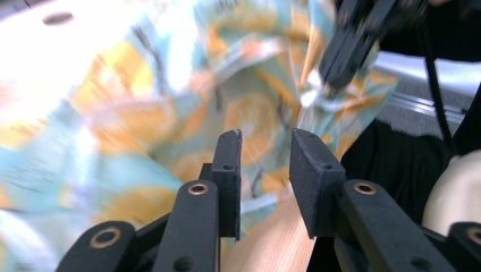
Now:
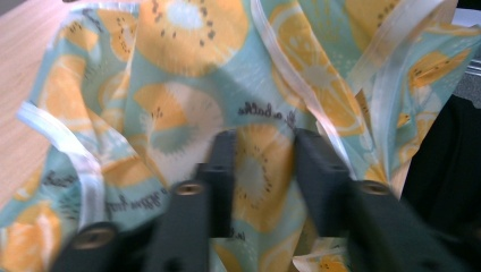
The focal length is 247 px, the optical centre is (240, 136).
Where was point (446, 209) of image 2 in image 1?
hidden
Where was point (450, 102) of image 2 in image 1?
[373, 125]
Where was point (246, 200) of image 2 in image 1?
hidden
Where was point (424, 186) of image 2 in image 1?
hidden
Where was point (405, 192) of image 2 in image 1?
hidden
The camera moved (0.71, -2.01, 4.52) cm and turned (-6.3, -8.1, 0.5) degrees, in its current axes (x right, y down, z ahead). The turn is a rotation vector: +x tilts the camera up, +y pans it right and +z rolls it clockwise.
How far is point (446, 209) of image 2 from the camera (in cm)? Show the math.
Match in image 1: hidden, so can't triangulate
Depth by eye ~ 20.9 cm
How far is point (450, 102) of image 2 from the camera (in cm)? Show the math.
Match in image 1: (373, 125)
Lens distortion: small
With the camera's turn undone = (373, 125) rotated by (6.3, 8.1, -0.5) degrees = (424, 94)
Parallax in x = 424 - 450 = -26 px
Pixels from centre = 424 - 240 = 184 px
Depth = (focal length * move right - pixels from centre * move ahead) / parallax = (247 * 0.71 - 184 * 4.52) / (-26) = (175.37 - 831.68) / (-26) = -656.31 / (-26) = 25.2 cm
